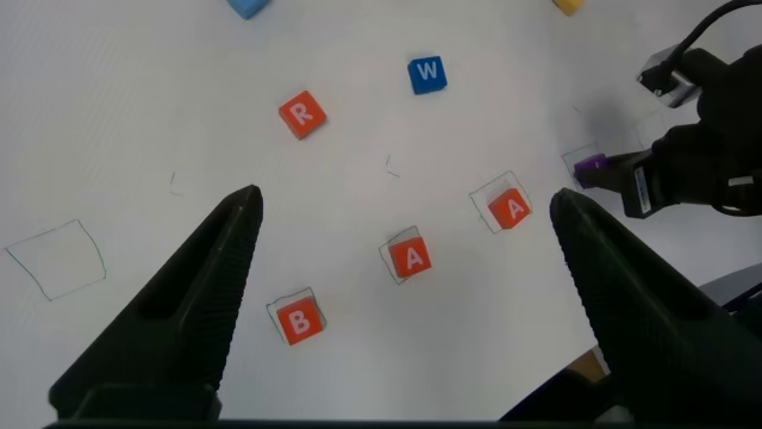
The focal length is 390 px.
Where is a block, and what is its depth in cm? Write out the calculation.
Pixel: (424, 67)
Edge pixels: (411, 78), (445, 70)
Size in pixels = sqrt((445 - 411)^2 + (78 - 70)^2) = 35 px
Physical size ≈ 3.4 cm
Depth = focal length * physical size / size in pixels = 390 * 3.4 / 35 = 37.9 cm
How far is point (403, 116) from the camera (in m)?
0.369
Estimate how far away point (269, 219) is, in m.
0.328
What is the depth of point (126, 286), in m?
0.296
